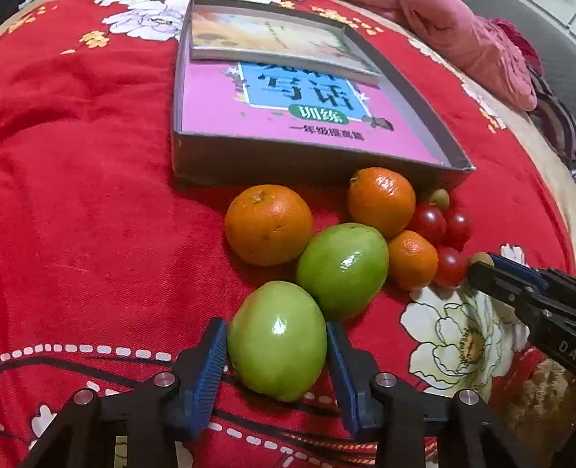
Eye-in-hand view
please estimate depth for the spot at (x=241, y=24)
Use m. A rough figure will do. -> 0.26 metres
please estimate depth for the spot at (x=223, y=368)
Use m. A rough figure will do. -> 0.10 metres
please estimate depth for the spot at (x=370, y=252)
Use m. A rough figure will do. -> 0.13 metres
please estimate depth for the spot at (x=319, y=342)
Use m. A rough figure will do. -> 0.10 metres
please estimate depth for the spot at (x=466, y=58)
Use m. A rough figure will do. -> 0.54 metres
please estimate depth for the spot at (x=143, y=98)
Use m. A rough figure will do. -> 0.17 metres
